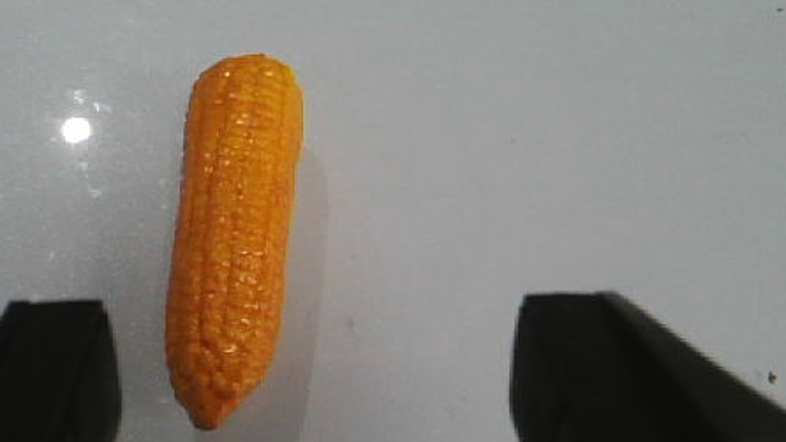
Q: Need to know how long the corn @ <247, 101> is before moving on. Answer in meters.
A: 0.133 meters.
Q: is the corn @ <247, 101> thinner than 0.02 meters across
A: No.
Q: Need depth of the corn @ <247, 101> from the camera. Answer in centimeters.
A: 31.5 centimeters.
